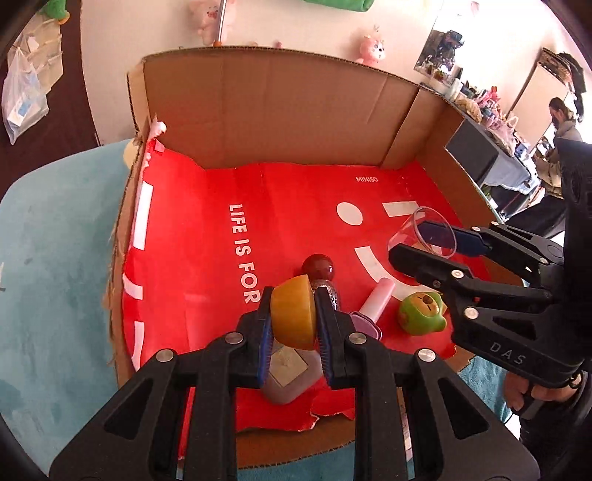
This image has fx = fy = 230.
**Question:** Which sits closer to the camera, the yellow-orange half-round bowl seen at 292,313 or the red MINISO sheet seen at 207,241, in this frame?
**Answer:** The yellow-orange half-round bowl

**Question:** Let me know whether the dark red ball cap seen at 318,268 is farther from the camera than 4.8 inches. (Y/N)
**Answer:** Y

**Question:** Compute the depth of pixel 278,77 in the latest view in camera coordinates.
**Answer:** 6.6 inches

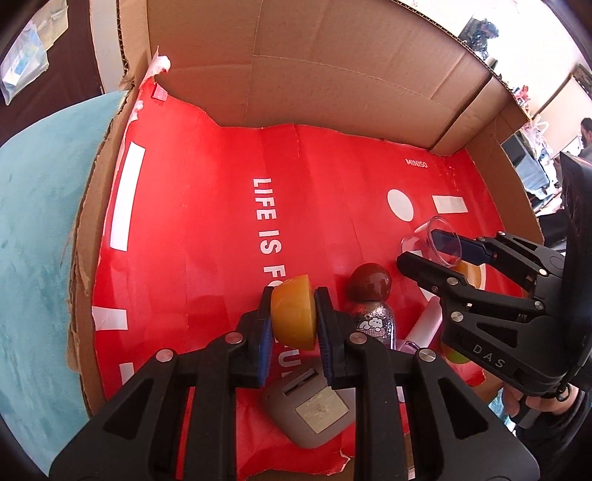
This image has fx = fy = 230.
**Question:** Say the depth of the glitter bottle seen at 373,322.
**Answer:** 4.2 inches

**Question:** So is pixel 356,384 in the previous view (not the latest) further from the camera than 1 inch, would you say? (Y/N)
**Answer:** Y

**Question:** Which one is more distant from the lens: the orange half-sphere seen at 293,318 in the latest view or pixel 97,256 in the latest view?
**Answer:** The orange half-sphere seen at 293,318 in the latest view

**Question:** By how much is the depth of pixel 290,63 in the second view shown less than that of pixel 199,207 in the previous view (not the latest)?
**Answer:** 2.9 inches

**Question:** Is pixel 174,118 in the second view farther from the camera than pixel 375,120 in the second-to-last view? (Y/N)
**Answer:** N

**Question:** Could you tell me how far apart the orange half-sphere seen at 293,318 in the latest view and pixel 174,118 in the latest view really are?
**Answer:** 5.6 inches

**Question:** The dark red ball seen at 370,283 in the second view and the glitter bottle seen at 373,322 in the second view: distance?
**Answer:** 0.9 inches

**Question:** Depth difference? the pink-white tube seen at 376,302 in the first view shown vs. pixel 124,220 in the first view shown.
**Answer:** 2.2 inches

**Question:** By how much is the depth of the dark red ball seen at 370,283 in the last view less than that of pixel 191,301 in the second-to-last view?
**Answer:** 1.1 inches

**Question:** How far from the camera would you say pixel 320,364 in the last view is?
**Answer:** 4.1 inches

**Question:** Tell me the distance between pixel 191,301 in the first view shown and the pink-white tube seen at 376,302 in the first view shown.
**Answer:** 5.5 inches

